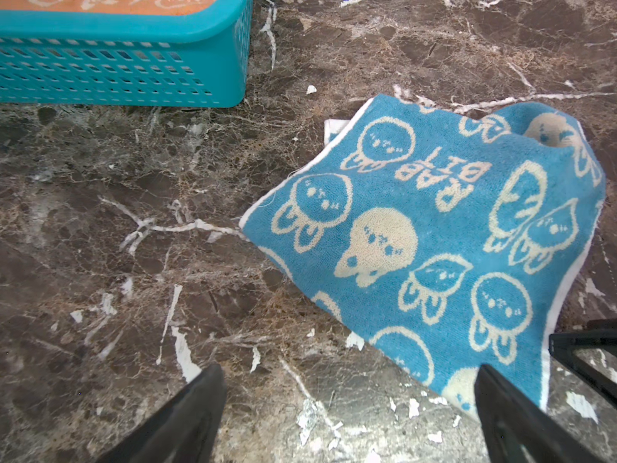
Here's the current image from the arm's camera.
If you stood beside the camera facing the same way as the lens, which side is the blue towel @ (430, 228) on, right or left? Answer: right
If the image were flipped top to bottom before planning, on which side, left or right, would the blue towel @ (430, 228) appear? Answer: right
